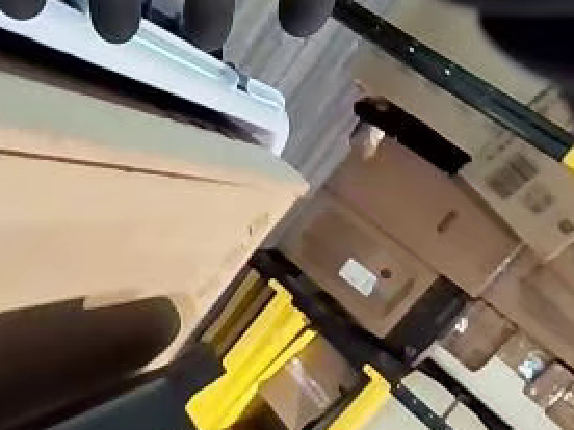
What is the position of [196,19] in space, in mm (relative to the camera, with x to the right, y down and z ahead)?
(-23, -50, 160)

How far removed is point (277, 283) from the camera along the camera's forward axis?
65.83 inches

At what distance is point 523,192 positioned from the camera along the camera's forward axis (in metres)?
1.21

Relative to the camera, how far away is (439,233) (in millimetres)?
1637

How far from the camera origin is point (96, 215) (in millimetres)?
270

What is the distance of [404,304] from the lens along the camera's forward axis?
1691 millimetres

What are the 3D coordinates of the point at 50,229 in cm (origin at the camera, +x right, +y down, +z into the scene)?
(-9.9, 0.5, 25.1)

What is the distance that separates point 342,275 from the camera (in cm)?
174.7

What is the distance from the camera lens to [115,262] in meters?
0.31

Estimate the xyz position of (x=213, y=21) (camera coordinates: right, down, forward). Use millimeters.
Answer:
(-19, -50, 163)

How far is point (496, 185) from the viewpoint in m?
1.22

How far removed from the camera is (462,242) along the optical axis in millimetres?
1621
